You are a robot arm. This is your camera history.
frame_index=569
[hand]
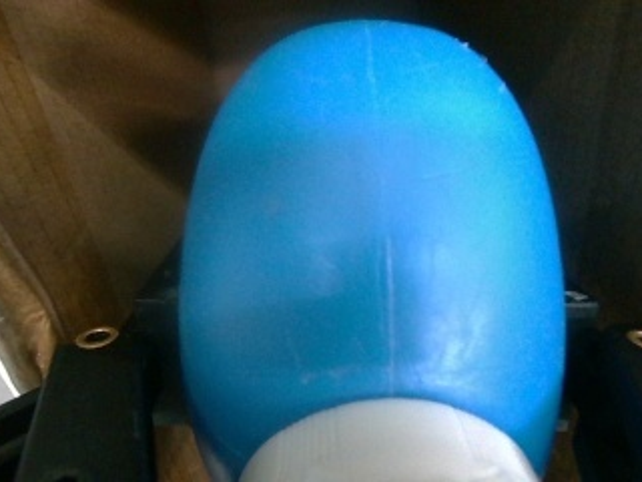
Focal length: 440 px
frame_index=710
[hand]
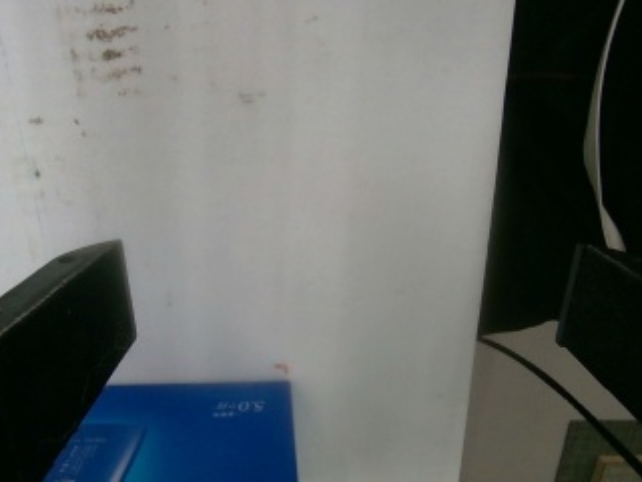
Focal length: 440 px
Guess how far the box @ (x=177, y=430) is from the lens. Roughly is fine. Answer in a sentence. I'd estimate 263 mm.
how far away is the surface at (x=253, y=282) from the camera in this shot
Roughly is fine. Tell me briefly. 296 mm from the camera.
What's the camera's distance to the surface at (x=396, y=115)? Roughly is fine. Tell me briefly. About 275 mm from the camera.
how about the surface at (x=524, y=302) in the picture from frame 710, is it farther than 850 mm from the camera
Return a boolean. False
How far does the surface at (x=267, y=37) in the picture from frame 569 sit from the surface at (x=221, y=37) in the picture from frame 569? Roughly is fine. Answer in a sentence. I'd say 19 mm.
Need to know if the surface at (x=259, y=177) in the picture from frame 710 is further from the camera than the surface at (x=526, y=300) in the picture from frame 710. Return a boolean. False
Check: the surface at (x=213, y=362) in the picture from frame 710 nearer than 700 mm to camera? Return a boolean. True
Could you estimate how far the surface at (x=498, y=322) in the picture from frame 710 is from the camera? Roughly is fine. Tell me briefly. Close to 451 mm.
